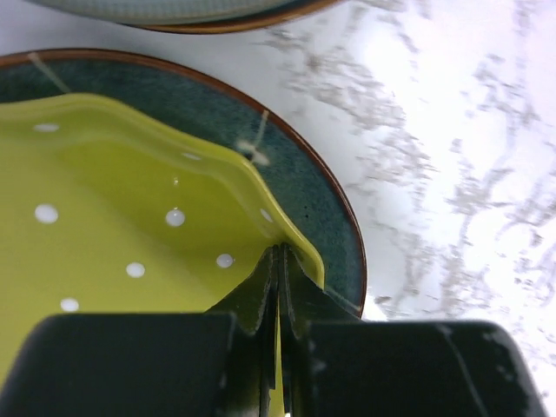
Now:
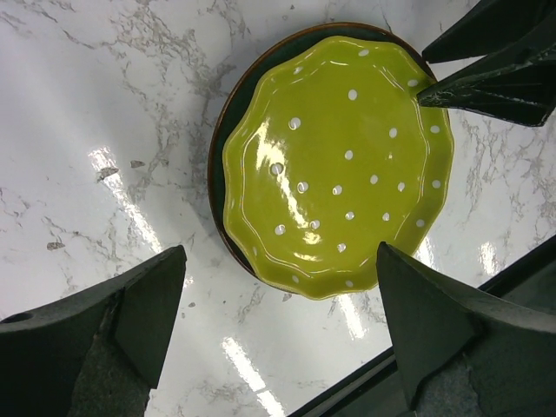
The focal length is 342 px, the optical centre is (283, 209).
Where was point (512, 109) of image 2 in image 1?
moved
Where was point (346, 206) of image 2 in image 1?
out of view
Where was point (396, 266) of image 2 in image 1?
on the gripper
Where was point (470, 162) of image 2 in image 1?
out of view
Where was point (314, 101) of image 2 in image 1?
out of view
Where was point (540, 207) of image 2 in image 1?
out of view
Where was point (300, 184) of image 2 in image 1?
out of view
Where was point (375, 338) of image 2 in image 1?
out of view
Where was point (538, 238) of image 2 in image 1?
out of view
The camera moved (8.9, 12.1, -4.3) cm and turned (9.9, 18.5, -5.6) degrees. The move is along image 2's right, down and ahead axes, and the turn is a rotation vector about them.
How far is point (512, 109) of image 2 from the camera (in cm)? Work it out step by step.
In image 1: it moved, so can't triangulate
Estimated depth: about 22.7 cm
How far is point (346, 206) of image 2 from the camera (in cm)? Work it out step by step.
In image 1: out of view, so can't triangulate
Estimated depth: about 27.5 cm
